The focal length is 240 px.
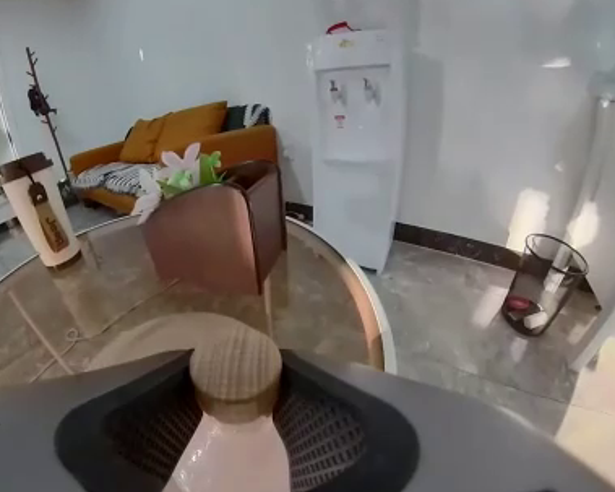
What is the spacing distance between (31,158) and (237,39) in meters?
1.299

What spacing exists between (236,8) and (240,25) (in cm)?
10.4

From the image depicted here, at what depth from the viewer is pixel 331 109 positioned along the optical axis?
2.542 ft

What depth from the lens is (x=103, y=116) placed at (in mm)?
1932

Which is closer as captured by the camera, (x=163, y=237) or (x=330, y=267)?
(x=163, y=237)

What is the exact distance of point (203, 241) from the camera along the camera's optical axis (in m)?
0.238

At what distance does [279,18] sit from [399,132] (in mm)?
835

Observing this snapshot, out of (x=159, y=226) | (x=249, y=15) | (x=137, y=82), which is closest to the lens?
(x=159, y=226)

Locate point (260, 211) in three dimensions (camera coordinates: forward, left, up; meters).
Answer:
(0.235, 0.045, 0.034)

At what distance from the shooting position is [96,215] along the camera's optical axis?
160.5 centimetres

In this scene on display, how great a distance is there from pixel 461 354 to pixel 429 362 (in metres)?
0.120

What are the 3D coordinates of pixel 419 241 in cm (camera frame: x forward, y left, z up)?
(118.5, -54.1, 2.1)

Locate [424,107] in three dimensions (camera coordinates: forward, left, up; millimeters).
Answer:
(896, -487, 533)

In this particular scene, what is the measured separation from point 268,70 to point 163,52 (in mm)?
948

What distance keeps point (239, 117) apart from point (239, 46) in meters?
0.403

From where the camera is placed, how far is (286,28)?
3.038ft

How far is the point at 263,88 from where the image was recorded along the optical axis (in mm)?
1135

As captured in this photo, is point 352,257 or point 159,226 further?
point 352,257

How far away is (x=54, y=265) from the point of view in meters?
0.256

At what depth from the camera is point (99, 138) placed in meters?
2.158

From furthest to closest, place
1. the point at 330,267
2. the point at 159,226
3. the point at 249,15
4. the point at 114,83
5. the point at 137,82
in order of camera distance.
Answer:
the point at 114,83, the point at 137,82, the point at 249,15, the point at 330,267, the point at 159,226

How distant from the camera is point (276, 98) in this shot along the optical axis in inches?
44.85
